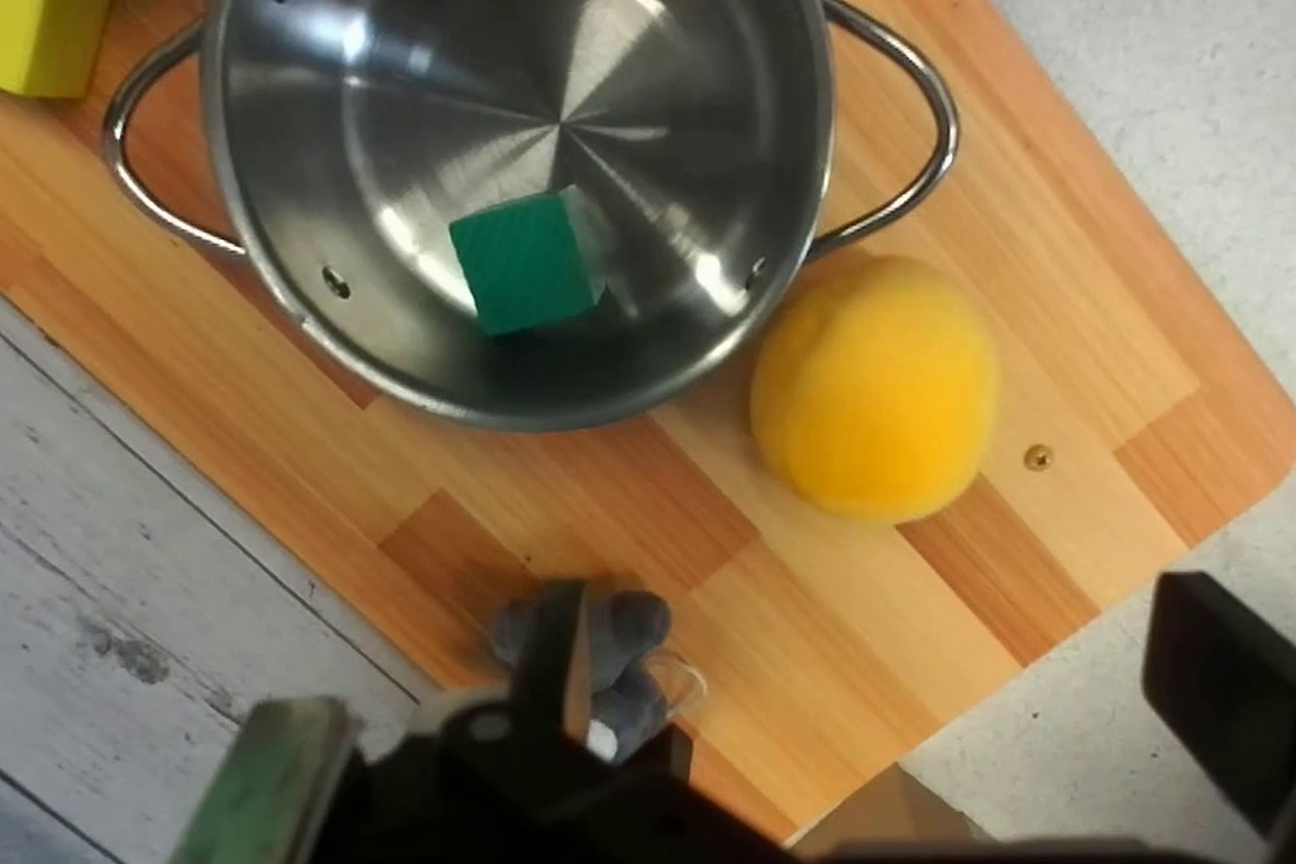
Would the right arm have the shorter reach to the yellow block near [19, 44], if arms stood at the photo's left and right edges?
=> No
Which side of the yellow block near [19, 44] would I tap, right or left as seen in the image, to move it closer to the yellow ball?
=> Left
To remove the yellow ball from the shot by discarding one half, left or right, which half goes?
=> Right
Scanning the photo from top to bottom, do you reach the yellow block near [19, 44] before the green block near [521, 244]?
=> Yes
